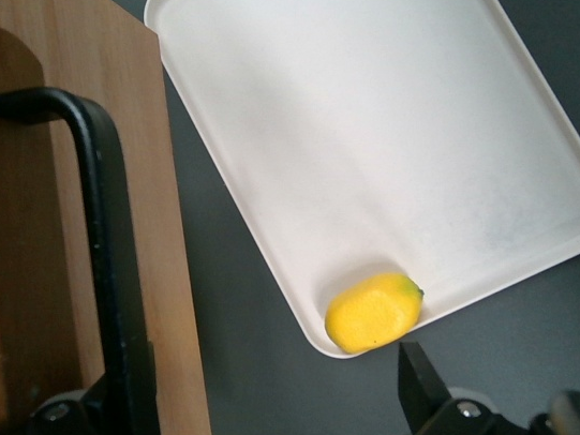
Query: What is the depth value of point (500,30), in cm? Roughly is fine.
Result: 32
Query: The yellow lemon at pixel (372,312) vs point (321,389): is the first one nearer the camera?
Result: Yes
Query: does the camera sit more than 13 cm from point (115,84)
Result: Yes
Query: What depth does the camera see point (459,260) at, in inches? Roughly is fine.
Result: 14
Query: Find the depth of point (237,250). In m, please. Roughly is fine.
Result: 0.39
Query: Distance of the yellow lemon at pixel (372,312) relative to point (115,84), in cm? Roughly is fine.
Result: 24
